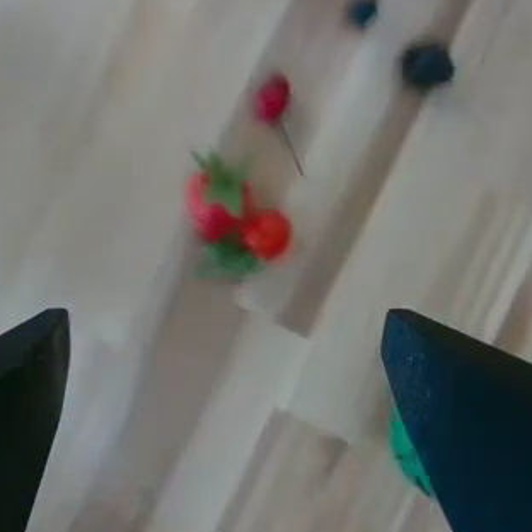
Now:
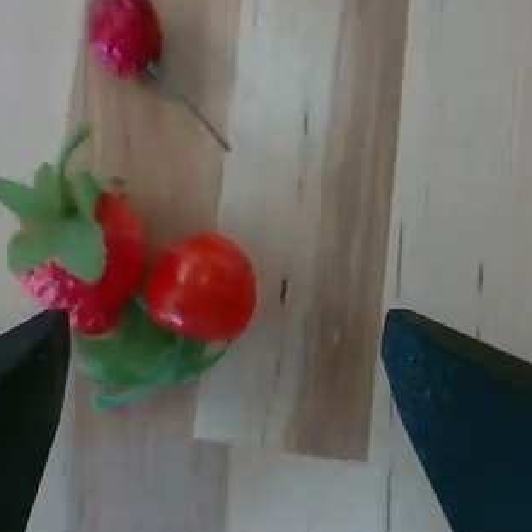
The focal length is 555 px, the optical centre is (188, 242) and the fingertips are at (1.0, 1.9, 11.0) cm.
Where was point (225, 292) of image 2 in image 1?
[275, 239]
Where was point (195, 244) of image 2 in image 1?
[271, 213]
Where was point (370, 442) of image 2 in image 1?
[314, 330]
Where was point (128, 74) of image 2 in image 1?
[266, 120]
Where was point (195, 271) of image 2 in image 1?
[266, 225]
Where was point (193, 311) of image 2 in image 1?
[259, 242]
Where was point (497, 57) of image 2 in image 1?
[439, 174]
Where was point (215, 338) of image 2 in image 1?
[262, 257]
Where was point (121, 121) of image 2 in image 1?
[256, 142]
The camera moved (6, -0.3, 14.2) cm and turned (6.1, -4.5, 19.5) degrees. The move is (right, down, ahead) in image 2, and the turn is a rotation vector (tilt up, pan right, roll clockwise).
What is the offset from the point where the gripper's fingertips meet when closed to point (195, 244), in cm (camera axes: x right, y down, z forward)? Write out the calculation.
Match in image 1: (271, 213)
Lens distortion: small
Corrected for the turn = (271, 213) rotated by (-6.1, 4.5, -19.5) degrees = (310, 237)
Parallax in x = 310 − 195 = 115 px
Pixels from centre = 310 − 188 = 122 px
Depth = (focal length × move right − pixels from centre × move ahead) / parallax = (555 × 6 − 122 × 14.2) / 115 = (3330 − 1732.4) / 115 = 1597.6 / 115 = 13.9 cm
Right of the camera = (x − centre x) × depth / focal length = (195 − 188) × 13.9 / 555 = 0.2 cm
Down from the camera = (y − centre y) × depth / focal length = (244 − 242) × 13.9 / 555 = 0.1 cm
Offset = (right, down, depth) − fingertips = (0.2, 0.1, 13.9) − (1.0, 1.9, 11.0) = (-0.8, -1.8, 2.9) cm
Would closing now pinch that exact spot? no
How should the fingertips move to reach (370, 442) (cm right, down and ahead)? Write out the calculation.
Match in image 1: (314, 330)
Lens distortion: small
Corrected for the turn = (314, 330) rotated by (-6.1, 4.5, -19.5) degrees = (396, 336)
Parallax in y = 336 − 442 = -106 px
Pixels from centre = 336 − 242 = 94 px
Depth = (focal length × move down − pixels from centre × move ahead) / parallax = (555 × (-0.3) − 94 × 14.2) / (-106) = (-166.5 − 1334.8) / (-106) = -1501.3 / (-106) = 14.2 cm
Right of the camera = (x − centre x) × depth / focal length = (370 − 188) × 14.2 / 555 = 4.7 cm
Down from the camera = (y − centre y) × depth / focal length = (442 − 242) × 14.2 / 555 = 5.1 cm
Offset = (right, down, depth) − fingertips = (4.7, 5.1, 14.2) − (1.0, 1.9, 11.0) = (3.7, 3.2, 3.2) cm
Would closing now pinch that exact spot? no
